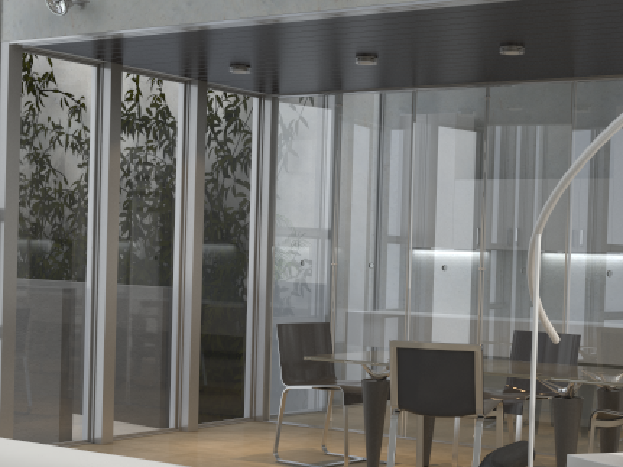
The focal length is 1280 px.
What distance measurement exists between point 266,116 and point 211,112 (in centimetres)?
62

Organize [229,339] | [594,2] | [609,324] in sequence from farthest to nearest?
[229,339]
[609,324]
[594,2]

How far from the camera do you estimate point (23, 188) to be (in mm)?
8678

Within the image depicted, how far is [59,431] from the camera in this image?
8.95 meters

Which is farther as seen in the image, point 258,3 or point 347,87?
point 347,87

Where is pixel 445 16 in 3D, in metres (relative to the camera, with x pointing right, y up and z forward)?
(0.73, 1.17, 6.96)

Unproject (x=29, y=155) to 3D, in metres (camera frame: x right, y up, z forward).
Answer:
(-1.88, 0.52, 8.71)

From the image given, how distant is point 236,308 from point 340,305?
903 mm

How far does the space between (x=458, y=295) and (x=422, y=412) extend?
2457mm

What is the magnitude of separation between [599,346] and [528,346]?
2.07ft

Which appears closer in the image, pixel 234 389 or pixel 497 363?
pixel 497 363

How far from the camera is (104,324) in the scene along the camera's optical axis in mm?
9128

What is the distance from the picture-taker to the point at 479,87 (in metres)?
9.48

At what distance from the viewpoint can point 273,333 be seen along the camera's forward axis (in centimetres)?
1060

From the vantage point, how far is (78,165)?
9072 millimetres

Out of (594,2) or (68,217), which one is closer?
(594,2)

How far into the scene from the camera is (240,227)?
10.5 meters

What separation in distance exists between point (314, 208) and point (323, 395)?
1499 millimetres

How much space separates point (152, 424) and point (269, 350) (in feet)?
4.47

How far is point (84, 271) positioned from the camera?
912 centimetres

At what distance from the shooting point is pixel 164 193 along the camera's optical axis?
32.1 feet

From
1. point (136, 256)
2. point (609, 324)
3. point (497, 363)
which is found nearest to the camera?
point (497, 363)

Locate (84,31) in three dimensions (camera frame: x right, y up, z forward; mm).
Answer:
(-1388, 1238, 8021)
